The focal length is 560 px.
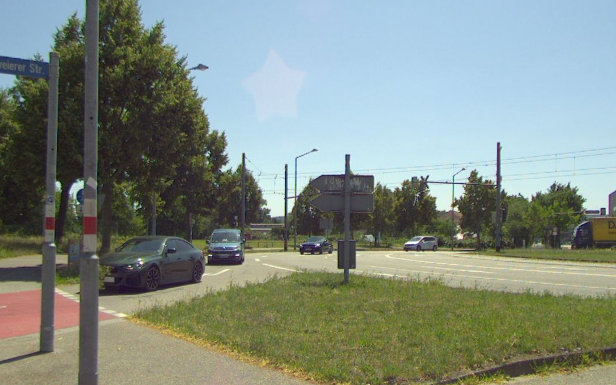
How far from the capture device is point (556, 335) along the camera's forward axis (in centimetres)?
691

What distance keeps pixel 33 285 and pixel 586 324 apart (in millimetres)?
12993

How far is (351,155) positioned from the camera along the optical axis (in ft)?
51.4

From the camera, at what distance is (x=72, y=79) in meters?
7.05

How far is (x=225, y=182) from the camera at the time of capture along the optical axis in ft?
145

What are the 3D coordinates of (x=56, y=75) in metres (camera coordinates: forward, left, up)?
(7.02, 3.18, 1.42)

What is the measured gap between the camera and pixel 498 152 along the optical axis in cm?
4786

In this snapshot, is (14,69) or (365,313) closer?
(14,69)

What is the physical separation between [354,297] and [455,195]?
2833 inches

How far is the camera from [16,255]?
25.9m

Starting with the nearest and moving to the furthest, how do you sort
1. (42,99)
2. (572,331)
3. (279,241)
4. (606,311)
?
(572,331) → (606,311) → (42,99) → (279,241)

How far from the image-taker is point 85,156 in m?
20.3

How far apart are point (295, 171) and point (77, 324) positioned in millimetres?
52480

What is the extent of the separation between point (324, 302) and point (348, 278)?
414 centimetres

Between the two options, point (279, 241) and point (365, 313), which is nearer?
point (365, 313)

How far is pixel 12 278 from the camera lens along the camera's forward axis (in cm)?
1595

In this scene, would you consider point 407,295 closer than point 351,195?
Yes

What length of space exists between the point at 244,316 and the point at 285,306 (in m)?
1.19

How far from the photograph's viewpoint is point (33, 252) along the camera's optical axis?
2883 cm

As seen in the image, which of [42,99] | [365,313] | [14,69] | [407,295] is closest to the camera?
[14,69]

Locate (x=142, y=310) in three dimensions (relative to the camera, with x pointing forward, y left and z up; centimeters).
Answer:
(968, 292, -200)

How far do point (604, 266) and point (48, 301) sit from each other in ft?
66.3

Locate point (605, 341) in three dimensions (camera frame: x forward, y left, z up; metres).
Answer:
(6.96, -3.58, -1.74)
